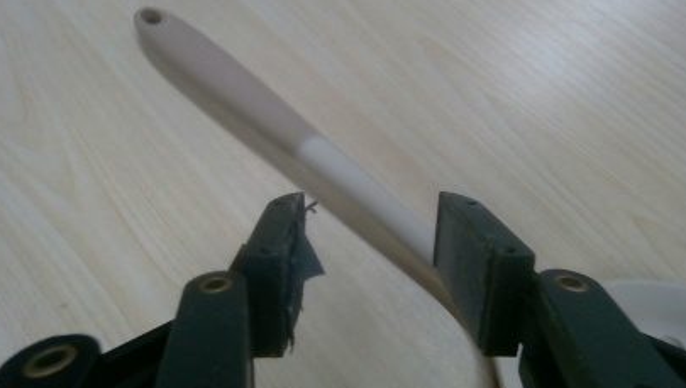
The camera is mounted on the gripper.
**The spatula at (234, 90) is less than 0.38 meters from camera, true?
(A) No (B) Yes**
(B)

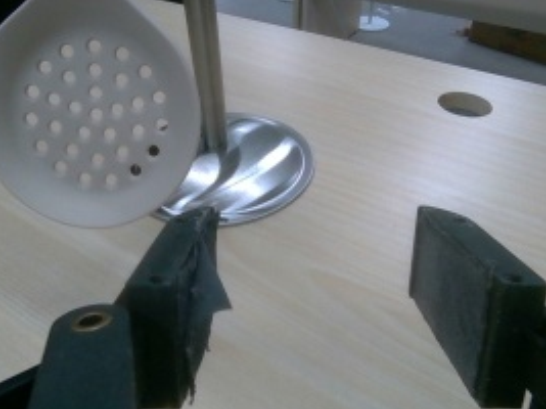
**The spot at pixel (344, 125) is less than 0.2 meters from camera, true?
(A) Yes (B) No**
(B)

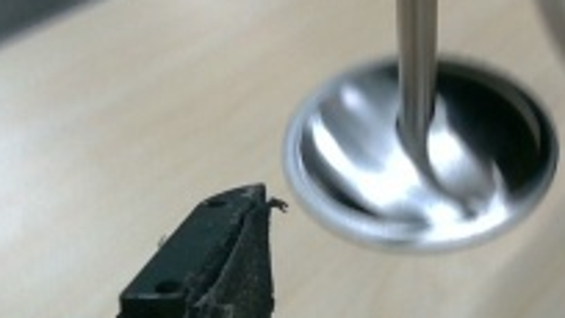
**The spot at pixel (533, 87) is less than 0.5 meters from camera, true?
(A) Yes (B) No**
(A)

